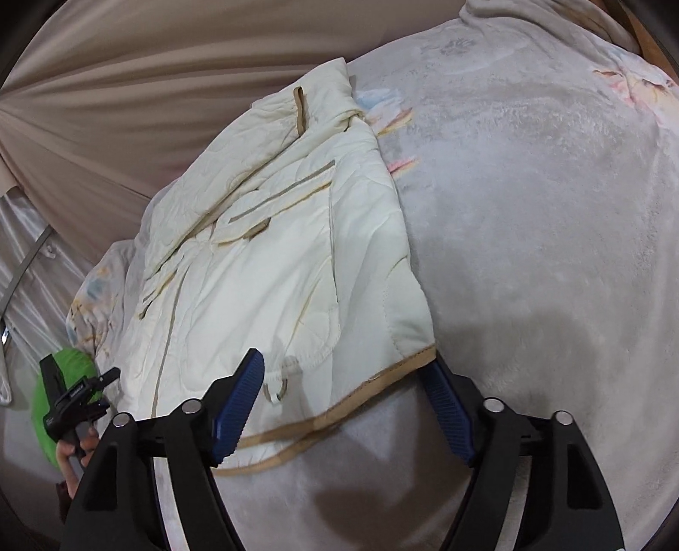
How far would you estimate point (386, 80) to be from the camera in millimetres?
312

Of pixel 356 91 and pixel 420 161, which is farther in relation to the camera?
pixel 356 91

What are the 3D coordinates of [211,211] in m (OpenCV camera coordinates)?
(-0.184, -0.094, 0.345)

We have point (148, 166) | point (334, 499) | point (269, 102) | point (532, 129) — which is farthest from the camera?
point (148, 166)

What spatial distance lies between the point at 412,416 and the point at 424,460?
2.3 centimetres

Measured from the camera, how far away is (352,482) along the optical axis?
0.10 metres

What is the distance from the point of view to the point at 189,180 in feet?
1.30

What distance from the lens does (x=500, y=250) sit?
12.6cm

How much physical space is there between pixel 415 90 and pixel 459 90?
6.1cm

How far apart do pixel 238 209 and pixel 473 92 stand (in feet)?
1.03

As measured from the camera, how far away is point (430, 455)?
9.5cm

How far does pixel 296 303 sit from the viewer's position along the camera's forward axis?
0.18m

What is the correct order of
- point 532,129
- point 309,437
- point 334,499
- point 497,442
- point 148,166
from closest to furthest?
1. point 497,442
2. point 334,499
3. point 309,437
4. point 532,129
5. point 148,166

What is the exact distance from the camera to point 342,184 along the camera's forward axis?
0.20 meters

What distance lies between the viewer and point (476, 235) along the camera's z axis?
5.48 inches

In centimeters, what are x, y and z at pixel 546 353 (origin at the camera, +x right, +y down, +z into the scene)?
(9.0, 3.3, 8.6)

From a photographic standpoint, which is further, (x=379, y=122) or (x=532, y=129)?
(x=379, y=122)

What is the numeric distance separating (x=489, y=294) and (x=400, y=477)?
99mm

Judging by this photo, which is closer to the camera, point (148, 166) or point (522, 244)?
point (522, 244)

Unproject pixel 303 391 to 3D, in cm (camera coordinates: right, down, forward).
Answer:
(-2.0, 6.5, 14.0)

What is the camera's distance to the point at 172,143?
50.7 cm

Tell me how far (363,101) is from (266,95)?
28.5 cm

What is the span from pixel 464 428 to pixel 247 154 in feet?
1.21
